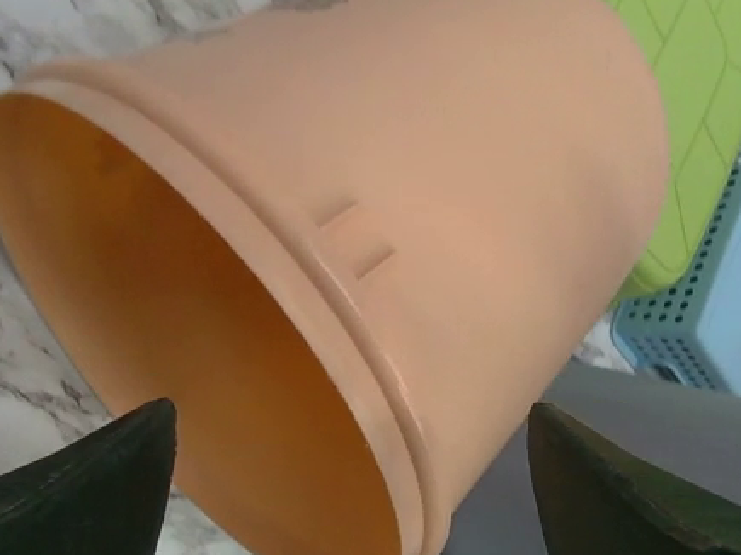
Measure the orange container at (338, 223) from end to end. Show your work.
Actual span ~ 28.2 cm
Edge pixels: (80, 369), (659, 206)
Span in pixels = sqrt((659 - 80)**2 + (369 - 206)**2) = 602 px
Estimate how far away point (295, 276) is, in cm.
17.3
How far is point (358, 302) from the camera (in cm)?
17.6
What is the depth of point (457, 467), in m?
0.210
